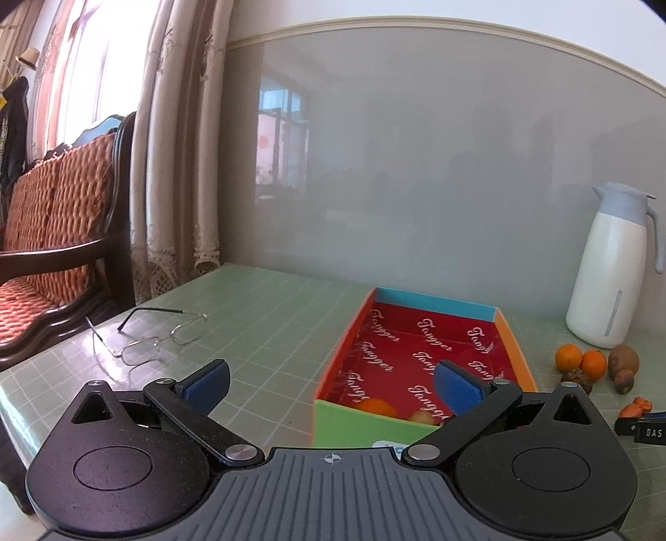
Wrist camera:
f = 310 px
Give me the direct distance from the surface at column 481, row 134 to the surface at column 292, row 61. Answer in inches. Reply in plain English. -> They're about 16.3 inches apart.
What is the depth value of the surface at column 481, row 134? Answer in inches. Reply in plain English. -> It's about 18.2 inches away.
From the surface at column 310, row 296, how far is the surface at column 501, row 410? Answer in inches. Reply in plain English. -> Approximately 17.5 inches.
